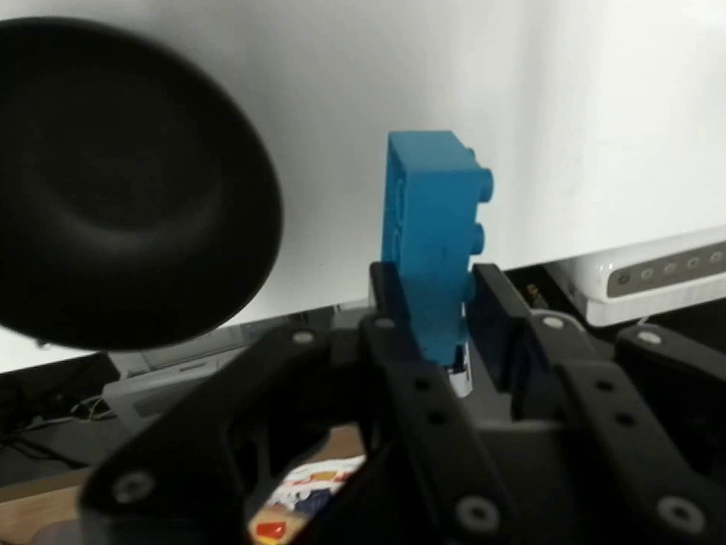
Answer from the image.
Ranking the spot at (x=460, y=468) and the blue block at (x=439, y=203) by depth, the farther comes out as the blue block at (x=439, y=203).
Between the spot at (x=454, y=213) and the blue block at (x=439, y=203), the distance is 0.5 centimeters.
Comparing the spot at (x=500, y=248) and the spot at (x=123, y=378), the more distant object is the spot at (x=123, y=378).
The camera is separated from the spot at (x=199, y=41) by 27.2 centimeters.
The estimated depth of the spot at (x=454, y=213) from the camera is 15.4 centimeters.
The Euclidean distance from the spot at (x=123, y=378) to the spot at (x=460, y=468) measures 126.4 centimeters.
The depth of the spot at (x=161, y=57) is 24.9 centimeters.
The spot at (x=199, y=41) and the spot at (x=161, y=57) are 3.1 centimeters apart.
